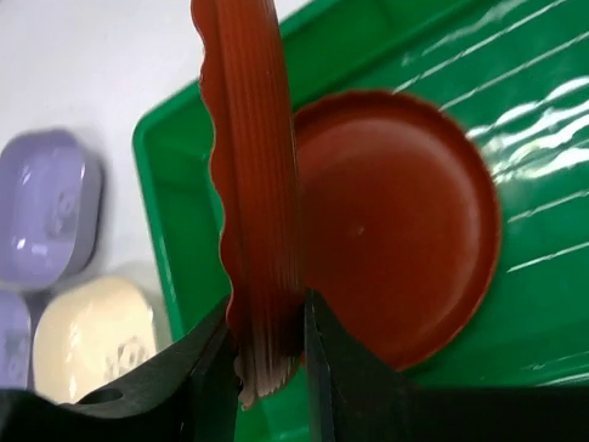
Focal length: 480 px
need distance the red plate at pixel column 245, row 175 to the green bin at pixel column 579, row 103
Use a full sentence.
The vector from the red plate at pixel column 245, row 175 to the green bin at pixel column 579, row 103 has a length of 0.225 meters.
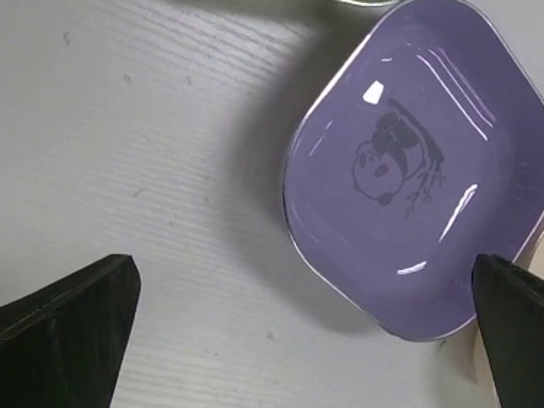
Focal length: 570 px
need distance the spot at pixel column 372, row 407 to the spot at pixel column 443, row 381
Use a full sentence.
The vector from the spot at pixel column 372, row 407 to the spot at pixel column 443, row 381 has a length of 0.050 meters.
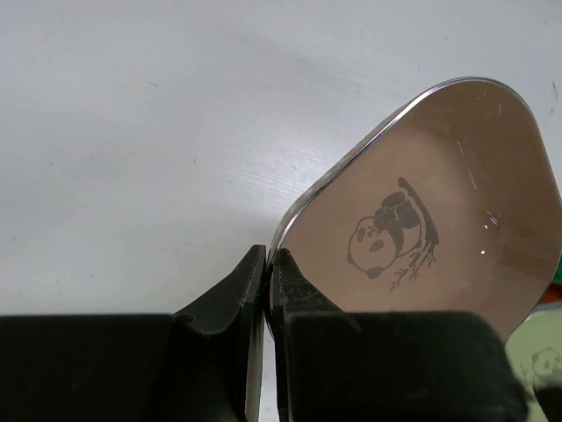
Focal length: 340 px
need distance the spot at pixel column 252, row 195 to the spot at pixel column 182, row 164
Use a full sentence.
The vector from the spot at pixel column 252, row 195 to the spot at pixel column 182, row 164 has a length of 0.071 meters.
